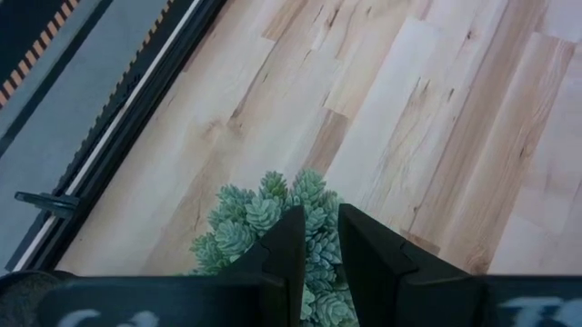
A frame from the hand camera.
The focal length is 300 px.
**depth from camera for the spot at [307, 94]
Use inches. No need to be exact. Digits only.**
14

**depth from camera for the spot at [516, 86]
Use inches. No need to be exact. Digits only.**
12

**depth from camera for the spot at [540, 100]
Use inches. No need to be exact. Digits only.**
12

